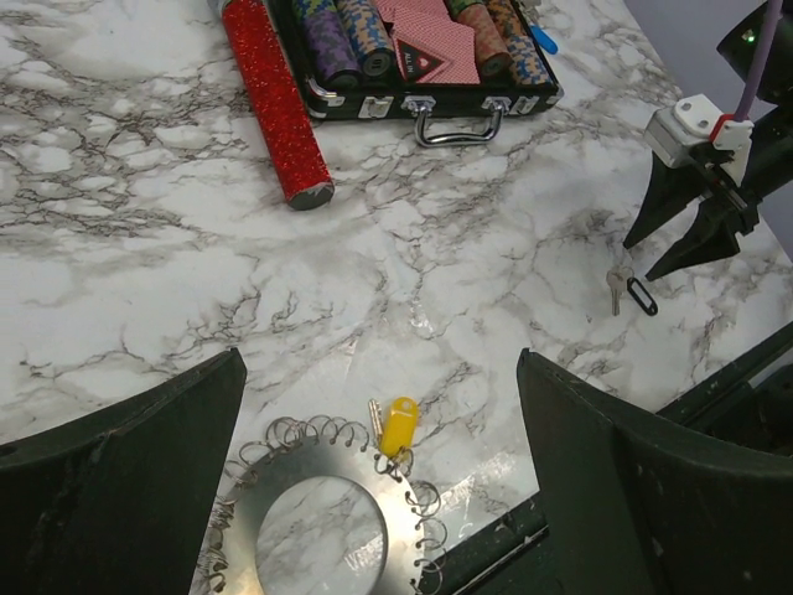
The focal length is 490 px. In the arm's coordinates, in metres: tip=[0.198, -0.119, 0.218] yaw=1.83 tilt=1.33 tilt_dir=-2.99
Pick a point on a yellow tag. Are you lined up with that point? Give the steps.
Yellow tag: at (403, 412)
Going straight down, the gripper lands at: (275, 451)
Error right in the picture ≈ 0.087 m
Error up in the picture ≈ 0.031 m
Picture right, in the arm's axes = (cos(yaw), sin(yaw)) = (cos(1.83), sin(1.83)) = (-0.256, 0.967)
Picture up, in the arm's axes = (-sin(yaw), cos(yaw)) = (-0.967, -0.256)
Move = error right × picture right + error up × picture up = 0.087 × (-0.256, 0.967) + 0.031 × (-0.967, -0.256) = (-0.052, 0.076) m
Goal = tip + move = (0.198, -0.119) + (-0.052, 0.076) = (0.146, -0.043) m
Distance to move = √((-0.052)² + 0.076²) = 0.092 m
Lined up (within 0.02 m)? 0.092 ≥ 0.02, so no
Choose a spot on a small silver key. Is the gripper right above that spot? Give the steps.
Small silver key: at (617, 278)
Going straight down, the gripper lands at: (275, 451)
Error right in the picture ≈ 0.339 m
Error up in the picture ≈ 0.195 m
Picture right, in the arm's axes = (cos(yaw), sin(yaw)) = (cos(1.83), sin(1.83)) = (-0.256, 0.967)
Picture up, in the arm's axes = (-sin(yaw), cos(yaw)) = (-0.967, -0.256)
Move = error right × picture right + error up × picture up = 0.339 × (-0.256, 0.967) + 0.195 × (-0.967, -0.256) = (-0.275, 0.278) m
Goal = tip + move = (0.198, -0.119) + (-0.275, 0.278) = (-0.077, 0.159) m
Distance to move = √((-0.275)² + 0.278²) = 0.391 m
Lined up (within 0.02 m)? 0.391 ≥ 0.02, so no
